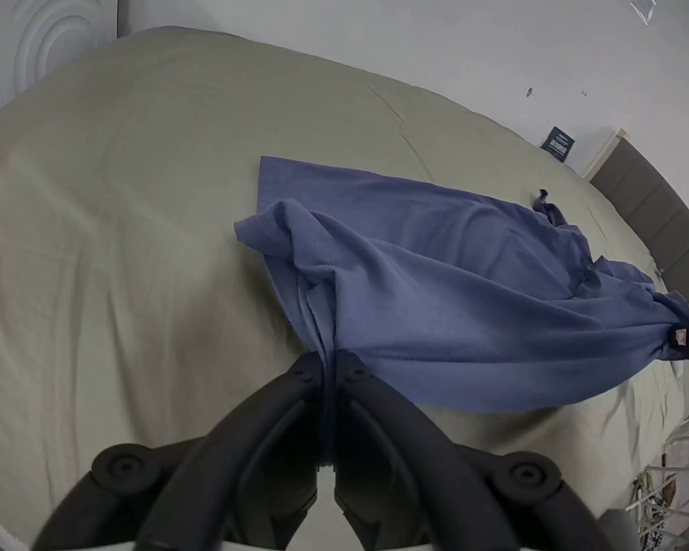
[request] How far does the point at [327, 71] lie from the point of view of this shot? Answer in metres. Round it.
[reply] 0.59 m
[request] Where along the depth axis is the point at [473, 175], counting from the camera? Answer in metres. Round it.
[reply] 0.47 m
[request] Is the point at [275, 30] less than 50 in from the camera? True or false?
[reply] true
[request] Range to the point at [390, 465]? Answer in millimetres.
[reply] 61 mm
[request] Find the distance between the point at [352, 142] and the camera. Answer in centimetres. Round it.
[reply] 39 cm
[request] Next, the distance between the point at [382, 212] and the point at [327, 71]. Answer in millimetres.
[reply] 543 mm
